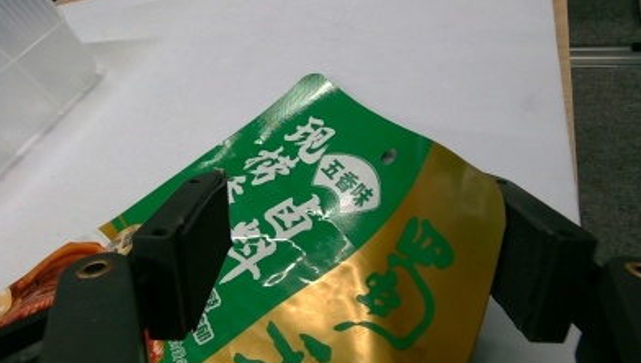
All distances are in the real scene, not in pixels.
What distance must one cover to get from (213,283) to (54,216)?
0.19 metres

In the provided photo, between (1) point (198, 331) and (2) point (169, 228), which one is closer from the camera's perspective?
(2) point (169, 228)

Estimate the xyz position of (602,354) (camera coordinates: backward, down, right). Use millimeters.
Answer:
(-64, 30, 50)

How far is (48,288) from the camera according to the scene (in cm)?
17.0

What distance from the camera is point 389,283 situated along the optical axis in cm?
12.1

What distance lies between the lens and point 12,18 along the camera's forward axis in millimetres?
259

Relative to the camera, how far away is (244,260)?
0.14 meters

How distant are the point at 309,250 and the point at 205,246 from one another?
0.06 meters

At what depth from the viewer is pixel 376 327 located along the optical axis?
115mm

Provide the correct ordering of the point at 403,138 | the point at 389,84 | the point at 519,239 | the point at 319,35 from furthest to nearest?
the point at 319,35
the point at 389,84
the point at 403,138
the point at 519,239

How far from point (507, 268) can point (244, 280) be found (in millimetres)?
93

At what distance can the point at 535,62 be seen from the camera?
17.7 centimetres

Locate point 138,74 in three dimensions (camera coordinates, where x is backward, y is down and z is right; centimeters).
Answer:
(-30.1, -9.3, -15.8)

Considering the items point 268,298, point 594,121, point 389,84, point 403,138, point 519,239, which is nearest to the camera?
point 519,239

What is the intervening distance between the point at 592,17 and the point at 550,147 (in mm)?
1227

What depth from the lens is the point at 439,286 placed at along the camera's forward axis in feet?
0.37

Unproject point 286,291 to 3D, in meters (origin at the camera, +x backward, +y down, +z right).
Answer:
(-0.131, 0.041, -0.012)

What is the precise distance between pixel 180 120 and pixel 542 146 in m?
0.21

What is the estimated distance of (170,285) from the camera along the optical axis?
7.2cm

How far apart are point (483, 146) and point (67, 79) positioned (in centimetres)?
32.5

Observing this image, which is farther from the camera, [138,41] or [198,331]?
[138,41]

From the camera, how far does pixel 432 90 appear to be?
0.612 ft

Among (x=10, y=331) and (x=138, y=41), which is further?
(x=138, y=41)
